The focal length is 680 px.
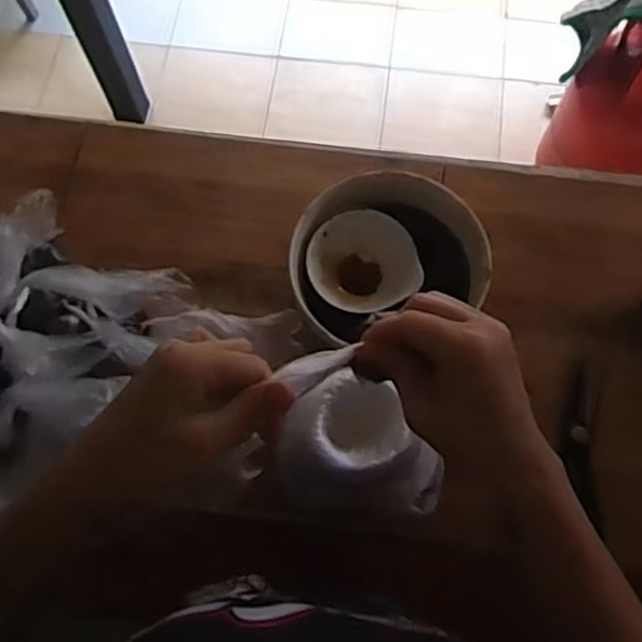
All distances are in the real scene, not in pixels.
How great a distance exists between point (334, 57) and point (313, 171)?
1111 millimetres

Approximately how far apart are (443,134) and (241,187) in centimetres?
104.6

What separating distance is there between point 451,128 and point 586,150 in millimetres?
424

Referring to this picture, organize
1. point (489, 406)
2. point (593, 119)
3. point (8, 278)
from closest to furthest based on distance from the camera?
point (489, 406)
point (8, 278)
point (593, 119)

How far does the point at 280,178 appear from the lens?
0.770 m

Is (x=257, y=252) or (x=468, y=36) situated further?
(x=468, y=36)

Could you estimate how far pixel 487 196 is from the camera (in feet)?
2.404

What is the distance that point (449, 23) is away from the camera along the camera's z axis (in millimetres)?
1790

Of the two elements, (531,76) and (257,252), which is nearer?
(257,252)

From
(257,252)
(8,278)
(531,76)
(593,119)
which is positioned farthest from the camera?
(531,76)

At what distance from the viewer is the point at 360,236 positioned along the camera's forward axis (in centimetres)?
66.8

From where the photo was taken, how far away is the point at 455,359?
0.366 m

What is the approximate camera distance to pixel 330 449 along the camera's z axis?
54.9 cm

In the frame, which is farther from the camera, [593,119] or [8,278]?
[593,119]

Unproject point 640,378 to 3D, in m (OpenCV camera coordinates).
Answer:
(0.312, 0.056, 0.664)

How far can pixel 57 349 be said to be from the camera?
593 millimetres

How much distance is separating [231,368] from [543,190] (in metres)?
0.482

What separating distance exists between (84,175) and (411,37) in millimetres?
1266

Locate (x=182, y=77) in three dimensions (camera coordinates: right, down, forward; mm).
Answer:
(-356, -626, 1747)

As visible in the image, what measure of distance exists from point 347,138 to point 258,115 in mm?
271

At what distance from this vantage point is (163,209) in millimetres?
764

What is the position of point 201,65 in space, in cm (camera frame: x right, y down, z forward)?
(-30.7, -65.6, 174.8)

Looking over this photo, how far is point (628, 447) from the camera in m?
0.662
